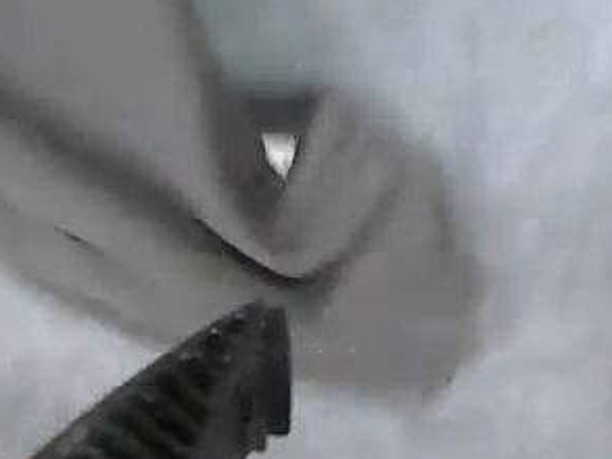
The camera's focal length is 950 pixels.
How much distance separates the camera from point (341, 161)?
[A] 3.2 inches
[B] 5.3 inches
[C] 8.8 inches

C

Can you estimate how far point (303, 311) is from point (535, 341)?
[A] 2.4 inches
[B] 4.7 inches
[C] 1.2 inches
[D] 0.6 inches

A

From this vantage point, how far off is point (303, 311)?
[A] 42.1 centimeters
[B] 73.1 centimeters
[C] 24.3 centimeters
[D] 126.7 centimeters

C

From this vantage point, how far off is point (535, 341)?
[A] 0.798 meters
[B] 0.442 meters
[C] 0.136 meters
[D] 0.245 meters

D

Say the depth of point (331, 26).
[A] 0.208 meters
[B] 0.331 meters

A

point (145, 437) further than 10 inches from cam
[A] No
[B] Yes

A

